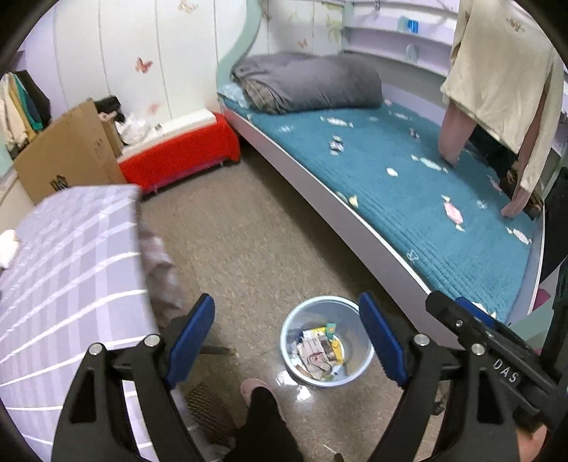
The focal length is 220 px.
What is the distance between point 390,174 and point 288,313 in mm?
633

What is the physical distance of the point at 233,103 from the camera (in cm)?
121.1

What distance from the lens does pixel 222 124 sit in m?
1.202

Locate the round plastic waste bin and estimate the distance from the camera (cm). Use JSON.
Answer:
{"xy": [327, 341], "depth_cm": 65.8}

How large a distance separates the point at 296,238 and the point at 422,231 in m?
0.633

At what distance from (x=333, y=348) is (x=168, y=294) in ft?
2.016

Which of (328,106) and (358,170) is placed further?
(328,106)

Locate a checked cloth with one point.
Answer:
(64, 270)

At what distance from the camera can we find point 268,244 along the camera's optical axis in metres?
1.027

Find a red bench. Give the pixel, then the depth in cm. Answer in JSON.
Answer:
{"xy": [185, 156], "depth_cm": 120.7}

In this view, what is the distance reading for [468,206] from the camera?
56.4 centimetres

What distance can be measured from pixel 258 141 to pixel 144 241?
94.4cm

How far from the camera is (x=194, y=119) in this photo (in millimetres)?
1188

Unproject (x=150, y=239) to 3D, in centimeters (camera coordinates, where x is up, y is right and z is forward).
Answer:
(-0.3, -16.5, 23.1)

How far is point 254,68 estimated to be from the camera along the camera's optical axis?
40.47 inches

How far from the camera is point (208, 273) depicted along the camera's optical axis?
3.044ft

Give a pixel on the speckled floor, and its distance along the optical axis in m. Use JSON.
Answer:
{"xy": [249, 249], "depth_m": 1.012}

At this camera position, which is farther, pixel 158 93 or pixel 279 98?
pixel 158 93

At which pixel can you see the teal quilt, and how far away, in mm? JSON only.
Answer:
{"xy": [408, 199], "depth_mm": 577}

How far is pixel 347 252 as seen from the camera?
3.215ft

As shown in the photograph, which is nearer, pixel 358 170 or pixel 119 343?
pixel 119 343

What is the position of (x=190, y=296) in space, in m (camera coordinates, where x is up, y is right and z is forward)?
(-0.254, -0.411, 0.850)

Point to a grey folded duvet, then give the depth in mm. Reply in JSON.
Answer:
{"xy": [309, 82], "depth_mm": 941}
